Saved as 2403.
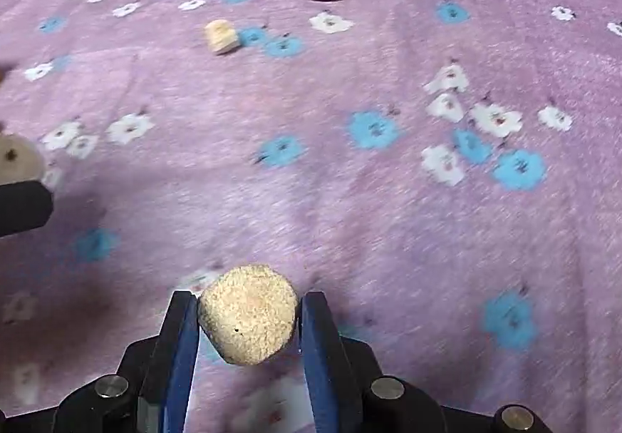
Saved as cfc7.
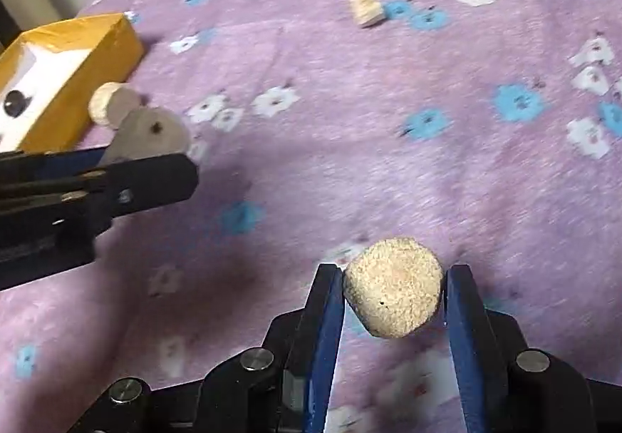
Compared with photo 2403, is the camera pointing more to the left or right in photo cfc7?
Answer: left
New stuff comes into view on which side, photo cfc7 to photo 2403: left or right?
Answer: right
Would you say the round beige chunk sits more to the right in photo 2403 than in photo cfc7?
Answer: no
